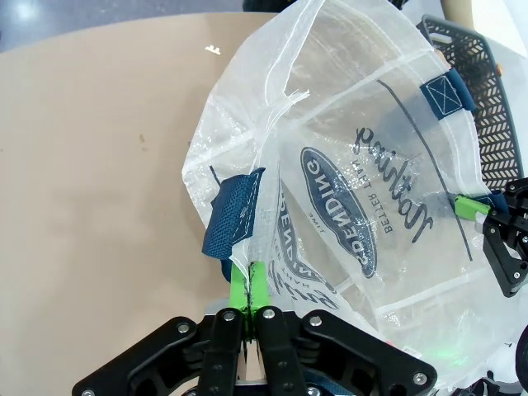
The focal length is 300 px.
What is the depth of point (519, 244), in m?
0.19
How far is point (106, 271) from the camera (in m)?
0.30
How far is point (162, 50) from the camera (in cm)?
33.7
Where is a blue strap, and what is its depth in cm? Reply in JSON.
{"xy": [233, 216], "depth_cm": 13.7}
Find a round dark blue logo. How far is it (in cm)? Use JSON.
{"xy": [338, 210], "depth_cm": 30.5}
